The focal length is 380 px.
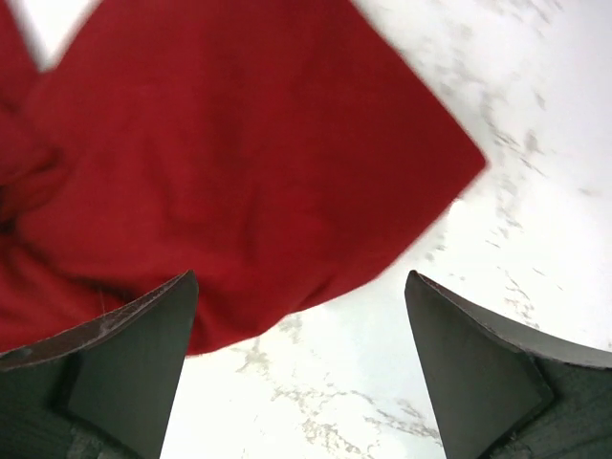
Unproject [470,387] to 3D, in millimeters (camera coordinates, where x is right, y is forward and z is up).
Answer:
(42, 93, -39)

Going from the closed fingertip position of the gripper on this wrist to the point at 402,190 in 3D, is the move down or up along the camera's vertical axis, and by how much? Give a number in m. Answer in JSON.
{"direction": "up", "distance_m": 0.044}

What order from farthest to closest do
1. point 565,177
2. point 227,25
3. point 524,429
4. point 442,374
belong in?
point 227,25
point 565,177
point 442,374
point 524,429

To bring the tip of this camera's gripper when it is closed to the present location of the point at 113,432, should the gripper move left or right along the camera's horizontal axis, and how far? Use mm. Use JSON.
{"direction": "left", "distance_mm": 42}

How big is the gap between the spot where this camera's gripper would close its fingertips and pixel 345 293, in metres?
0.090

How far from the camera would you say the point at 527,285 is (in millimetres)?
217

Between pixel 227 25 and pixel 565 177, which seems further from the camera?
pixel 227 25

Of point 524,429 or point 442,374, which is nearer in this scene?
point 524,429

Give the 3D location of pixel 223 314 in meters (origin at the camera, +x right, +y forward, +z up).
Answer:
(-0.053, 0.246, -0.055)

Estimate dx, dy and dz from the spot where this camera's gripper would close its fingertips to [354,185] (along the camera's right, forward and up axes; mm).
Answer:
(32, 74, 48)

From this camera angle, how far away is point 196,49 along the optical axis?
0.232 m

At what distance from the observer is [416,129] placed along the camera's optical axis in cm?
20.9

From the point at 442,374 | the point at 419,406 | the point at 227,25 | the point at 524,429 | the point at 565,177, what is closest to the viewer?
the point at 524,429

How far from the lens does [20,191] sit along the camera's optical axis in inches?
10.11

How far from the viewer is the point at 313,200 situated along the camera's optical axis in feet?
0.761

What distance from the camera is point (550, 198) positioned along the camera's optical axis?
8.07 inches

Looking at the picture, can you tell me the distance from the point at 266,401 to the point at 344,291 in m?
0.114

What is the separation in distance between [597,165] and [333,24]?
6.40 inches

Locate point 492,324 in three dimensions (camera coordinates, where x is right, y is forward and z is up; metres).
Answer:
(0.046, 0.091, -0.023)

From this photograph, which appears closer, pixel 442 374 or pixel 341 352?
pixel 442 374

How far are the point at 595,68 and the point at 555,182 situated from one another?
5.9cm

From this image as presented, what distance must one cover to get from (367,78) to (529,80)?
0.279ft

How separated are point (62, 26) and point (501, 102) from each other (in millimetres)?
290

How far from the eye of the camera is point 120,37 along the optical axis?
0.242 metres

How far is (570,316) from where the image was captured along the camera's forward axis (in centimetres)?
21.4

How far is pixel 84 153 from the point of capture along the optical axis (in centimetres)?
25.2

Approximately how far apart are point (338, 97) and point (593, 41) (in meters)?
0.130
